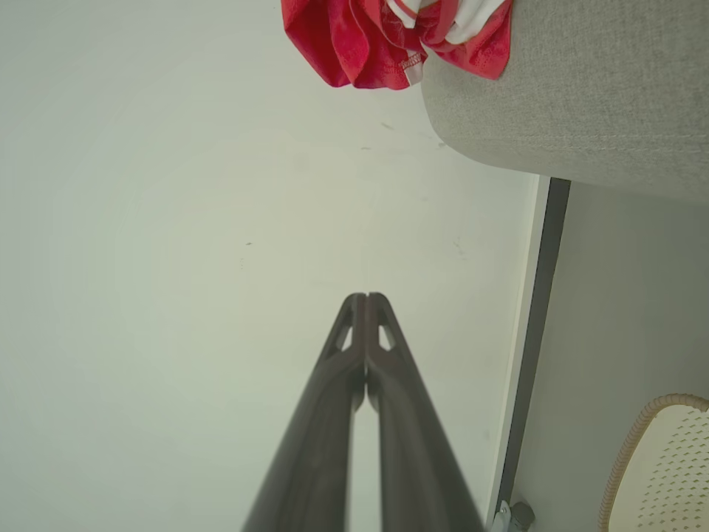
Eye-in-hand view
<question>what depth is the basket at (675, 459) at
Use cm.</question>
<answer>Roughly 35.9 cm.</answer>
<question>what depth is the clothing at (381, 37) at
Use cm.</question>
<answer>Roughly 22.7 cm.</answer>
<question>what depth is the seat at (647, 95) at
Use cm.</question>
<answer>Roughly 15.0 cm.</answer>
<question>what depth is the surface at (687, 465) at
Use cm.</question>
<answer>Roughly 36.1 cm.</answer>
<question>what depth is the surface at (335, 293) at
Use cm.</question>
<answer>Roughly 69.1 cm.</answer>
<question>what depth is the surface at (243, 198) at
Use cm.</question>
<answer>Roughly 62.5 cm.</answer>
